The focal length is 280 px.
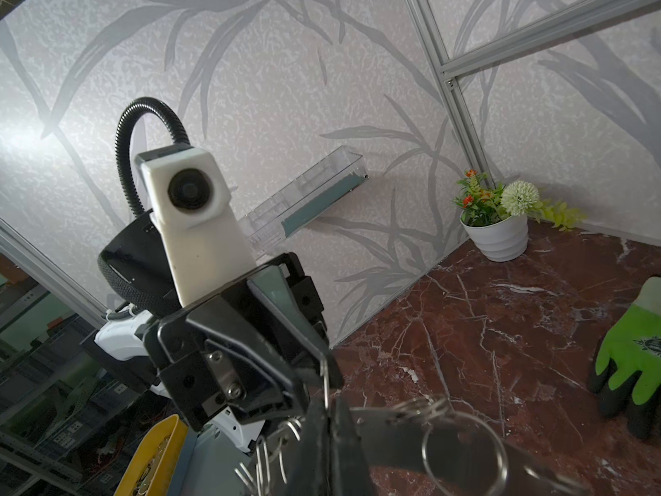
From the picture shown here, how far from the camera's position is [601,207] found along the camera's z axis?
1.924 feet

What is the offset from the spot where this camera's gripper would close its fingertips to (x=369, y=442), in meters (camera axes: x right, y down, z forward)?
(0.020, 0.030, 0.030)

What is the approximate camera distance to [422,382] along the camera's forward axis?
55.9 cm

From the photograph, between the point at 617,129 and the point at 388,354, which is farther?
the point at 388,354

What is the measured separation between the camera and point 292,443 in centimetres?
23.8

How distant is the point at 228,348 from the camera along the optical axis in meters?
0.129

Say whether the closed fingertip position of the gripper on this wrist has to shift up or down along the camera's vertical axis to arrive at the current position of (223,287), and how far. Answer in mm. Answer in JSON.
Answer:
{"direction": "up", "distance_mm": 29}

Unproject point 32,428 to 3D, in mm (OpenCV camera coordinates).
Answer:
(-2312, 1306, 2097)

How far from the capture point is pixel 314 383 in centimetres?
14.0

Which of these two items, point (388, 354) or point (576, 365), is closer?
point (576, 365)

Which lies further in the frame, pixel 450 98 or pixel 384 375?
pixel 450 98

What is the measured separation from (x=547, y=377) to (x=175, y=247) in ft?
1.820

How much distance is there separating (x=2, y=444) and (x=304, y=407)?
10.250 ft

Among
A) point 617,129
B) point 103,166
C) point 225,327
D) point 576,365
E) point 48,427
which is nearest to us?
point 225,327

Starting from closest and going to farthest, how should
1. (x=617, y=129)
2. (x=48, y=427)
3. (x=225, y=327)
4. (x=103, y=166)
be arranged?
(x=225, y=327) < (x=617, y=129) < (x=103, y=166) < (x=48, y=427)

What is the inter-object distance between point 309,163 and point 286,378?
2.167 ft

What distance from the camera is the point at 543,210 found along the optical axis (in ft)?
1.798

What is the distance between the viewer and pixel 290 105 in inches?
26.20

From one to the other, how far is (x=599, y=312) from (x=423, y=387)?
12.56 inches

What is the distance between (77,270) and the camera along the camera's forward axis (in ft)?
2.141

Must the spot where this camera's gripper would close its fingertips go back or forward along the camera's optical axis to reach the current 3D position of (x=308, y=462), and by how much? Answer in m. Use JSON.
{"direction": "back", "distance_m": 0.030}

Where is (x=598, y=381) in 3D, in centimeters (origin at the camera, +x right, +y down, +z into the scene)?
(37.2, 17.3, 39.5)

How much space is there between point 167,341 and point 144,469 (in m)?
0.953

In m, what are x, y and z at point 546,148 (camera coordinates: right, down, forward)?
(0.465, -0.200, 0.612)

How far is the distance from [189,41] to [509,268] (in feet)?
2.753

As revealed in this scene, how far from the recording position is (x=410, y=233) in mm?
844

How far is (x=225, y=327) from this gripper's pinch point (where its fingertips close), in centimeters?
6.3
